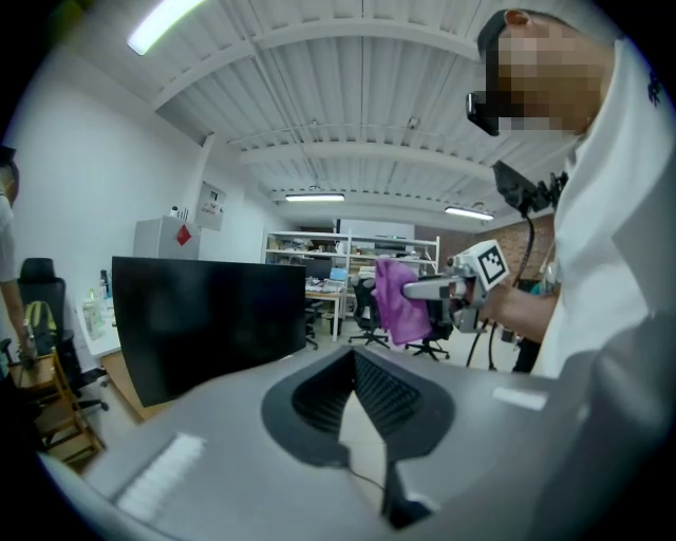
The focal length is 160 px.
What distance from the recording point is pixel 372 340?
6.862 ft

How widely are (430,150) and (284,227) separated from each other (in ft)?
11.719

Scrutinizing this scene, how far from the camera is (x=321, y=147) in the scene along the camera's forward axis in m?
1.733

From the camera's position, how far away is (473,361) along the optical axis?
5.087 feet

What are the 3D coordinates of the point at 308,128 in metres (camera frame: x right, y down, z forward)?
(-0.377, -1.652, 1.489)

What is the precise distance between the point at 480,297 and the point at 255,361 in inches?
22.23

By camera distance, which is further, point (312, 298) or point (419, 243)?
point (419, 243)

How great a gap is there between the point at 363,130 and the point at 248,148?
64.41 inches

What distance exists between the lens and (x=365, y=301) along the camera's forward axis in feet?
6.333

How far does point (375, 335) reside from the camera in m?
2.156

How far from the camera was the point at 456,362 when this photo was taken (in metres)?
1.587

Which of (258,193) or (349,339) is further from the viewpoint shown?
(258,193)

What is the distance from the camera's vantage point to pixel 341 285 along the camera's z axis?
8.213 feet

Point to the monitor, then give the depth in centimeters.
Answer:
(206, 316), 31.3 centimeters

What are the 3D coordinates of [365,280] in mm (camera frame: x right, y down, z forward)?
(280, 120, 1802)

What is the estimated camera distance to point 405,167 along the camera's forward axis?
2.089 metres

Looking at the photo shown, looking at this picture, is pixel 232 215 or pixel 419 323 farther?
pixel 232 215

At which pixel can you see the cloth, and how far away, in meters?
[397, 300], 0.227 meters

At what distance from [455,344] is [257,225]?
4015mm
